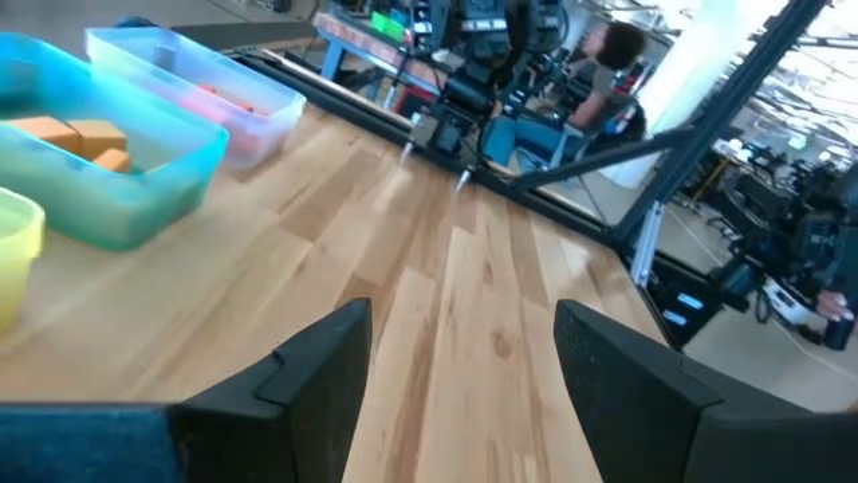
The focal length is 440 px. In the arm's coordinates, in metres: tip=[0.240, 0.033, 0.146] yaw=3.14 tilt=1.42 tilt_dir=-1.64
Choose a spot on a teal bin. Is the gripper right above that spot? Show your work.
Teal bin: at (109, 175)
Spot straight below the gripper: below the picture
Offset right in the picture ≈ -0.176 m
Offset up in the picture ≈ 0.156 m
Picture right, in the arm's axes = (cos(yaw), sin(yaw)) = (cos(3.14), sin(3.14)) = (-1.000, 0.002)
Picture up, in the arm's axes = (-sin(yaw), cos(yaw)) = (-0.002, -1.000)
Move = offset right × picture right + offset up × picture up = -0.176 × (-1.000, 0.002) + 0.156 × (-0.002, -1.000) = (0.176, -0.156) m
New position = tip + move = (0.240, 0.033) + (0.176, -0.156) = (0.416, -0.123) m
Length of the move = √(0.176² + (-0.156)²) = 0.235 m
Lined up (within 0.02 m)? 0.235 ≥ 0.02, so no
